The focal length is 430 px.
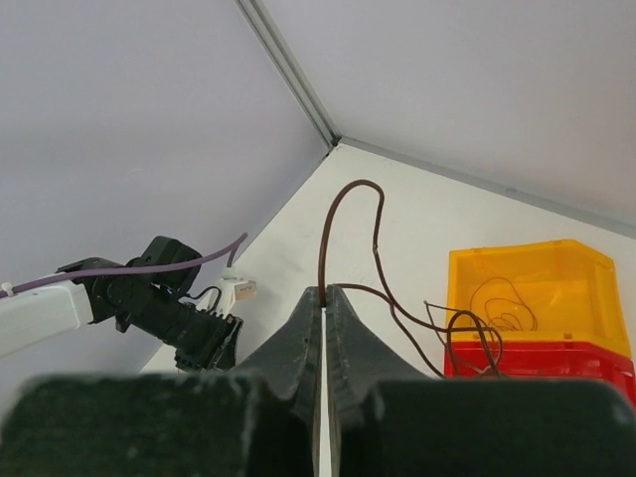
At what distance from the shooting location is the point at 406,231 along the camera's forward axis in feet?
2.256

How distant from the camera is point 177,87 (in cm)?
70.6

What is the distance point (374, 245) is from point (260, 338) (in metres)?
0.238

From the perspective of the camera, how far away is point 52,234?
66.6 centimetres

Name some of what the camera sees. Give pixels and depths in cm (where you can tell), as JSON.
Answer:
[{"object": "dark brown cable", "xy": [351, 186]}, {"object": "yellow bin", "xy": [591, 298], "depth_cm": 49.0}]

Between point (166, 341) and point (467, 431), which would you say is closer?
point (467, 431)

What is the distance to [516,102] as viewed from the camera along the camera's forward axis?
50.9cm

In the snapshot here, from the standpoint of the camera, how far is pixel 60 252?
681 millimetres

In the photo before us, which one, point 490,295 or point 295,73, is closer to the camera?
point 490,295

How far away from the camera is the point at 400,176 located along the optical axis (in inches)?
30.03

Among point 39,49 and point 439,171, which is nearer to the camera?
point 39,49

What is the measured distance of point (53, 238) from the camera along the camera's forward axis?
66.8cm

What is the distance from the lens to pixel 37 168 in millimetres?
623

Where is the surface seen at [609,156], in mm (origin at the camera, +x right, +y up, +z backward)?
(332, 93, -476)

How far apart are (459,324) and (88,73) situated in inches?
24.13

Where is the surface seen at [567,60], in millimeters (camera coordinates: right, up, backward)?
(249, 177, -418)

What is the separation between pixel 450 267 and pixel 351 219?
10.57 inches
